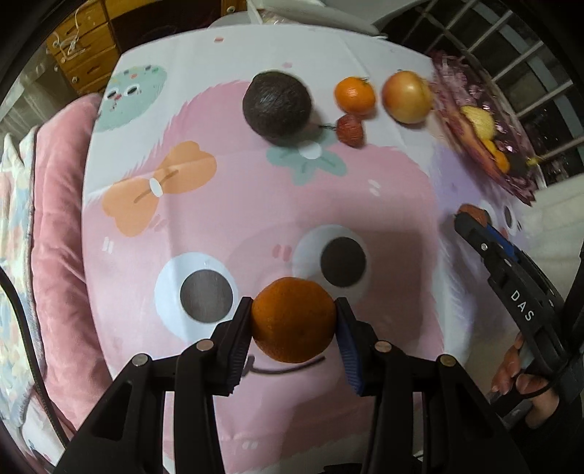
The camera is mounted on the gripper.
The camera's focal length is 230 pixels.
What's the z-distance of the point at (405,234) from the camera? A rough figure will do.
Somewhere near 196 mm.

Estimate depth: the point at (442,123). A rough figure will do.
Looks like 241 mm.

Estimate depth: the point at (167,318). A rough figure will do.
It's 151 mm away.

Which is nearest the camera out of the point at (212,146) and the point at (160,319)?
Closer: the point at (160,319)

Please estimate how far the point at (420,329) lies from the point at (442,123). A rough figure will do.
It's about 290 mm.

Given the point at (420,329) and the point at (162,233), return the one farther from the camera.
The point at (420,329) is more distant.

Length of the straight line joining the point at (162,233) and the point at (160,319)? A rough figure will do.
Best guess: 69 mm.

